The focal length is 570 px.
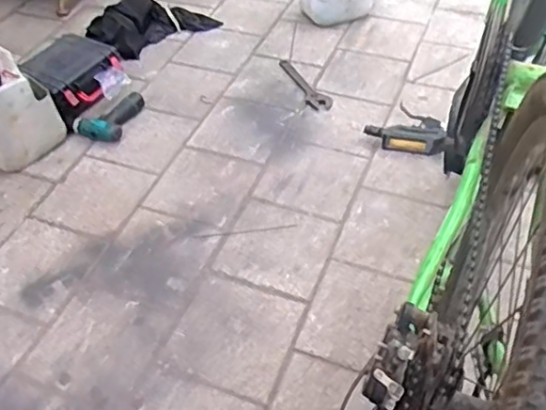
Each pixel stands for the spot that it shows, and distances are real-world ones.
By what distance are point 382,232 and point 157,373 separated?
0.602 metres

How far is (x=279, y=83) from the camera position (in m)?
1.746

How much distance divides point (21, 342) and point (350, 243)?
2.434 ft

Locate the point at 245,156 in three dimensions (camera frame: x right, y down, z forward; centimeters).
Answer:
(-7.5, -13.0, 154.2)

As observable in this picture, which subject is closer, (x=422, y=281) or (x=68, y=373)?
(x=422, y=281)

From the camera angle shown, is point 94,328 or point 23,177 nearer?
point 94,328

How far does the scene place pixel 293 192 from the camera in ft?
4.703

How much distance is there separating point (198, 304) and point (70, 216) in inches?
16.93

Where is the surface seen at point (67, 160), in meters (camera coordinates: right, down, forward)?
(-0.567, -0.123, 1.547)

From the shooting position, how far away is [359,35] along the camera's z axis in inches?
76.09

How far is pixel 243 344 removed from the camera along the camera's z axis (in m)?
1.140

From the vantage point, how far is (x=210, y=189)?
144.2 centimetres

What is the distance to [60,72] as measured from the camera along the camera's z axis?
5.111ft

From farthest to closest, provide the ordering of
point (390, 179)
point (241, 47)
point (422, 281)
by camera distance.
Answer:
point (241, 47)
point (390, 179)
point (422, 281)

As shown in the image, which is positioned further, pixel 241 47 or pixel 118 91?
pixel 241 47

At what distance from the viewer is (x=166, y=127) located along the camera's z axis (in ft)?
5.272

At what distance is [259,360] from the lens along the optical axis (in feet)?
3.669

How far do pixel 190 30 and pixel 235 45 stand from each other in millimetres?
164

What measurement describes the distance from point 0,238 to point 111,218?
262mm

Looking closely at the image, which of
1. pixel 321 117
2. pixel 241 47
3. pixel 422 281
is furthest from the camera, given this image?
pixel 241 47

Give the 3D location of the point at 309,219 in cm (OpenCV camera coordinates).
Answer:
(8.7, 3.6, 138.3)

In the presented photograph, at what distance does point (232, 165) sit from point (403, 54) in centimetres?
71.6

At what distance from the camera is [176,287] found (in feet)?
4.039
